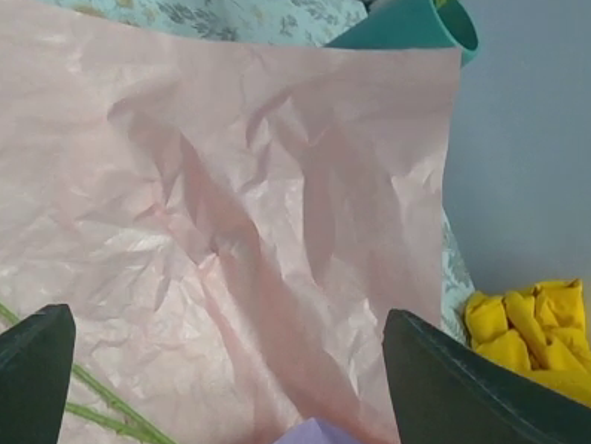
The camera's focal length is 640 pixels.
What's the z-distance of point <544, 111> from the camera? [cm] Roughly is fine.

86 centimetres

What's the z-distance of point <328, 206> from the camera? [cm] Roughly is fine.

48 centimetres

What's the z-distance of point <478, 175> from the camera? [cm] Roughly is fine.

92 centimetres

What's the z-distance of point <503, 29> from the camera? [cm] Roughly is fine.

90 centimetres

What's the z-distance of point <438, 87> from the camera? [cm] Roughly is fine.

47 centimetres

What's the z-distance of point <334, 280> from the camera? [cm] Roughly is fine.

47 centimetres

